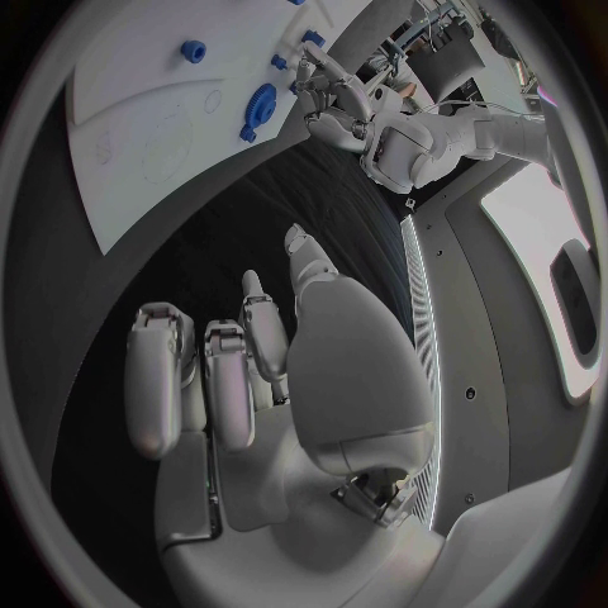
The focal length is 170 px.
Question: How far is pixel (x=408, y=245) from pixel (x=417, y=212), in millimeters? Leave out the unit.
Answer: 784

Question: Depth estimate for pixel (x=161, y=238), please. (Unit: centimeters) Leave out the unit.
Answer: 20.7

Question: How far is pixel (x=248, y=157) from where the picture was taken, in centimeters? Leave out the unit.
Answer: 31.4

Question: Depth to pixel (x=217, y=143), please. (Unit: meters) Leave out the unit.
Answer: 0.178

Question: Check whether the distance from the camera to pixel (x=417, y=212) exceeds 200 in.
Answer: No

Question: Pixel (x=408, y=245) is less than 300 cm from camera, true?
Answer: Yes

